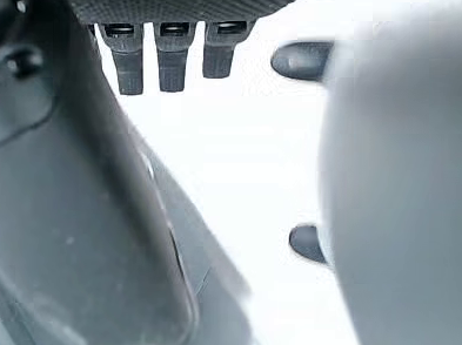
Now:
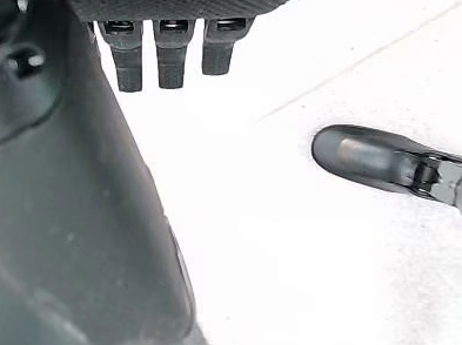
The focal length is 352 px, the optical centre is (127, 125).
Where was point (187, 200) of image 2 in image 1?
[171, 116]
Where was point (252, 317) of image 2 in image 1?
[233, 194]
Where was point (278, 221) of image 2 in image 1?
[240, 117]
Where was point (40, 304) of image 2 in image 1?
on the gripper
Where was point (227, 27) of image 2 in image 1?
on the gripper
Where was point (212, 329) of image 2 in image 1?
[205, 209]
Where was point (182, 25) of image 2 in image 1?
on the gripper
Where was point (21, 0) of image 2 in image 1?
on the gripper
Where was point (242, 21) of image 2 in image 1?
on the gripper
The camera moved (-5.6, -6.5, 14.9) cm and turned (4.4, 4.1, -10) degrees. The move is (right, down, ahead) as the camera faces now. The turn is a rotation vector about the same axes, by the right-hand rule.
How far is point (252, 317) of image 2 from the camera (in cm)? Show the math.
In image 1: (233, 194)
Lens distortion: small
Without the rotation = (233, 194) rotated by (-4.4, -4.1, 10) degrees = (192, 236)
Disparity in y = 236 - 317 = -81 px
Pixels from centre = 236 - 125 = 111 px
Depth = (focal length × move down - pixels from centre × move ahead) / disparity = (352 × (-6.5) - 111 × 14.9) / (-81) = (-2288 - 1653.9) / (-81) = -3941.9 / (-81) = 48.7 cm
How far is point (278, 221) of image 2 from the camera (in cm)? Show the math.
In image 1: (240, 117)
Lens distortion: small
Without the rotation = (240, 117) rotated by (-4.4, -4.1, 10) degrees = (211, 161)
Disparity in x = 211 - 278 = -67 px
Pixels from centre = 211 - 127 = 84 px
Depth = (focal length × move right - pixels from centre × move ahead) / disparity = (352 × (-5.6) - 84 × 14.9) / (-67) = (-1971.2 - 1251.6) / (-67) = -3222.8 / (-67) = 48.1 cm
